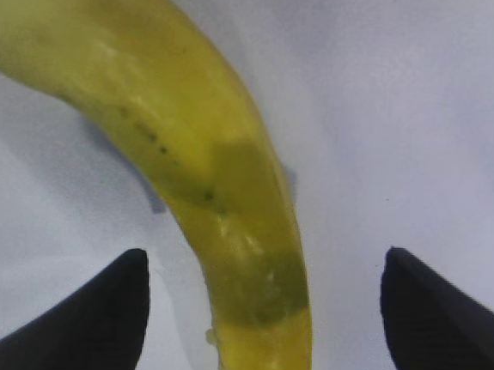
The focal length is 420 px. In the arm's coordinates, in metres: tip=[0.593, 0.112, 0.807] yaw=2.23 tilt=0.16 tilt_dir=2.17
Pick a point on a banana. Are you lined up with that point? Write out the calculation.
Banana: pixel (102, 44)
Spot straight below the gripper: (267, 278)
Gap right in the picture ≈ -0.035 m
Gap up in the picture ≈ 0.065 m
Picture right, in the arm's axes = (cos(yaw), sin(yaw)) = (cos(2.23), sin(2.23)) = (-0.612, 0.790)
Picture up, in the arm's axes = (-sin(yaw), cos(yaw)) = (-0.790, -0.612)
Move = gap right × picture right + gap up × picture up = -0.035 × (-0.612, 0.790) + 0.065 × (-0.790, -0.612) = (-0.030, -0.067) m
Goal = tip + move = (0.593, 0.112) + (-0.030, -0.067) = (0.563, 0.045) m
Distance to move = √((-0.030)² + (-0.067)²) = 0.073 m
Lined up (within 0.02 m)? 0.073 ≥ 0.02, so no
